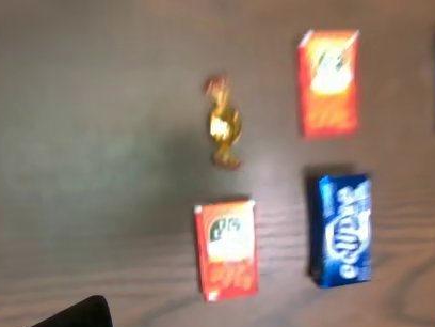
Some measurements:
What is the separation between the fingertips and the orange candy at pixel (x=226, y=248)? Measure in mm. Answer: 132
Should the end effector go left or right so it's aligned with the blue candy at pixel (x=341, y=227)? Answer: right
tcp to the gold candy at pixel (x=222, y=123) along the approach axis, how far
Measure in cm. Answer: 14.7
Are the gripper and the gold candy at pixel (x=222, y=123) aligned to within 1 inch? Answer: no
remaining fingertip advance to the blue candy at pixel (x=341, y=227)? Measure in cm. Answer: 12.7
